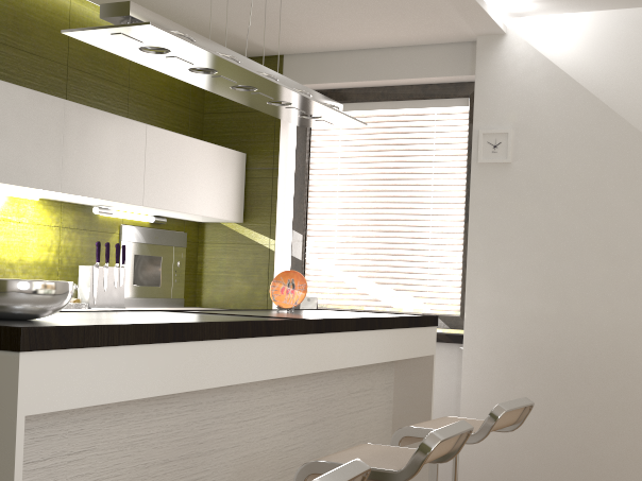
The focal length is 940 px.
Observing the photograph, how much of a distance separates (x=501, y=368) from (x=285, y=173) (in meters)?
1.84

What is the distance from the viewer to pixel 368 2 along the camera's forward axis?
4726mm

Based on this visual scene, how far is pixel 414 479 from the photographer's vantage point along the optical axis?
15.3 feet

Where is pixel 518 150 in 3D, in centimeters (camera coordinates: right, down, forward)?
(106, -48, 510)

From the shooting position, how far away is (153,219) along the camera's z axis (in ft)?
18.2

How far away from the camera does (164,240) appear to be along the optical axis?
5.67m

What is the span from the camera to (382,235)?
5738 mm

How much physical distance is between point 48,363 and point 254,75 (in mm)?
1565

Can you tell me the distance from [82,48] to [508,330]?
8.89 feet

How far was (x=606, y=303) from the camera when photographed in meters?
4.86

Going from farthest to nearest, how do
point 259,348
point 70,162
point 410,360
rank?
point 410,360
point 70,162
point 259,348

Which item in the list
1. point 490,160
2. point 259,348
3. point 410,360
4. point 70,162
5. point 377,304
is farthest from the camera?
point 377,304

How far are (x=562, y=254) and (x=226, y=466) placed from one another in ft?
8.07

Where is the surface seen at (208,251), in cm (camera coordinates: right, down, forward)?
(-71, 7, 600)

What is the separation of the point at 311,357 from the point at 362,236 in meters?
2.46

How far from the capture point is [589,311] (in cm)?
489

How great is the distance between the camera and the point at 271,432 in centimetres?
354

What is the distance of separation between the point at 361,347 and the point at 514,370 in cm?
153

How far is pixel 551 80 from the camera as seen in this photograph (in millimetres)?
5056

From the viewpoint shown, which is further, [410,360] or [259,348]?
[410,360]

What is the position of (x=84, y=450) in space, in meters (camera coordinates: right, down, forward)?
(-0.65, 0.57, 2.55)

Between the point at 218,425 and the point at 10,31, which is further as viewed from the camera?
the point at 10,31

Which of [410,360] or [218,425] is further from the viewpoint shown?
[410,360]
